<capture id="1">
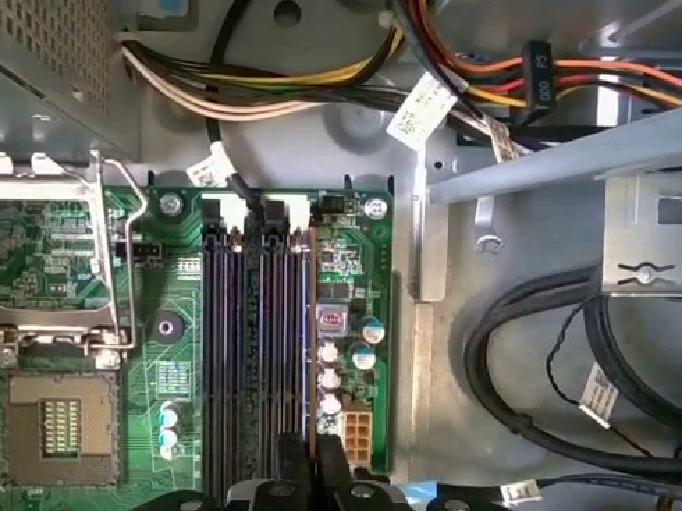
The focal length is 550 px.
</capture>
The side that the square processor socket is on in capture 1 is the left.
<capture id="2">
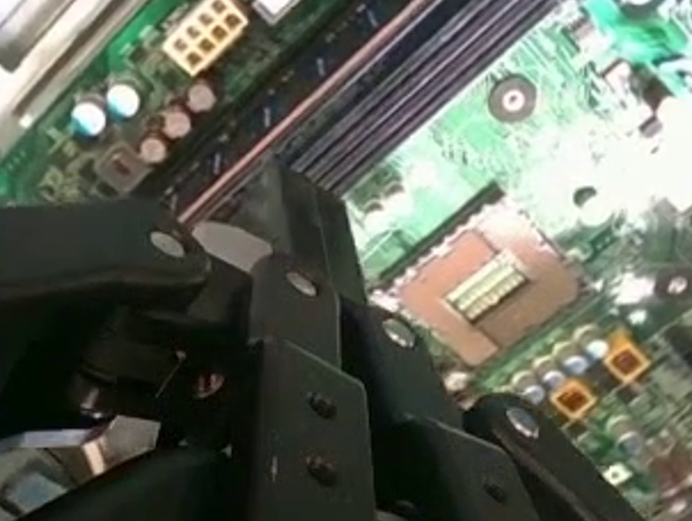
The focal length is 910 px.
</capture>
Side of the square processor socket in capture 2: right.
